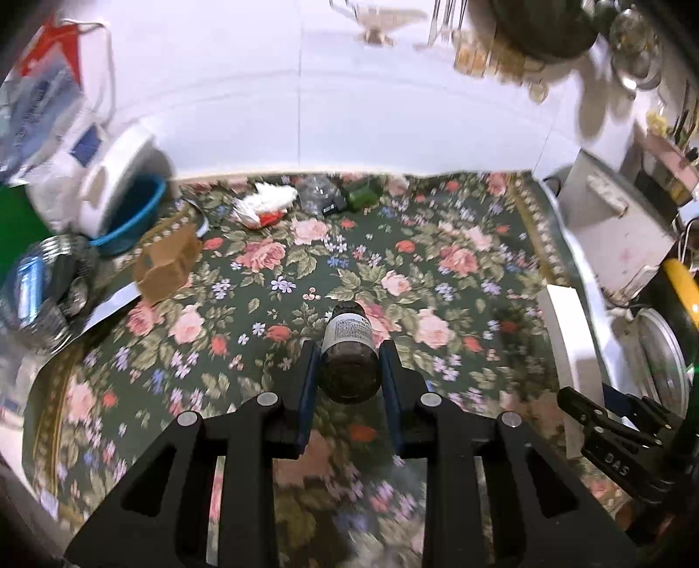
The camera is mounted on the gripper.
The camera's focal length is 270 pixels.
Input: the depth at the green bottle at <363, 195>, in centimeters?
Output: ~37.8cm
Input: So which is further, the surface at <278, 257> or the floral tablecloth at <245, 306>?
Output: the surface at <278, 257>
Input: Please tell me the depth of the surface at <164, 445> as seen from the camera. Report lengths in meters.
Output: ~0.050m
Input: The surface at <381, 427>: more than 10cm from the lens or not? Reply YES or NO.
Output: YES
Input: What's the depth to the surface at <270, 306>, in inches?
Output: ~10.5in
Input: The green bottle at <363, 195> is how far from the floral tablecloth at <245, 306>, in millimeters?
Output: ~230mm
